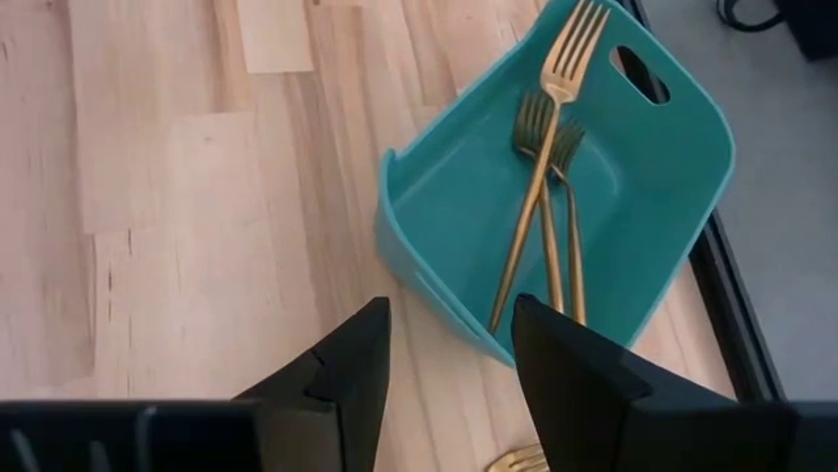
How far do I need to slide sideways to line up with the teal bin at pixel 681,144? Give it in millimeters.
158 mm to the right
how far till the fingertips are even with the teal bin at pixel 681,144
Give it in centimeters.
about 17.6 cm
